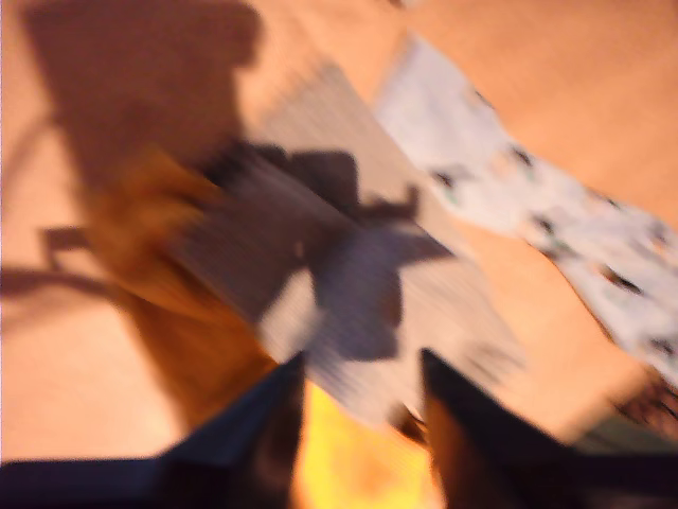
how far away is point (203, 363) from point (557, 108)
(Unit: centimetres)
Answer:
24.5 cm
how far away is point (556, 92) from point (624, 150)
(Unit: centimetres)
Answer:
5.8 cm
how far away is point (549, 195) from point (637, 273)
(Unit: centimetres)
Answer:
7.4 cm
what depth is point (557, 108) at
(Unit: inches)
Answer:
11.3 in
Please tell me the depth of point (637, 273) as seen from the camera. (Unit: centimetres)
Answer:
28.5 cm
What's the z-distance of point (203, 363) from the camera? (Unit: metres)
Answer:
0.232 m
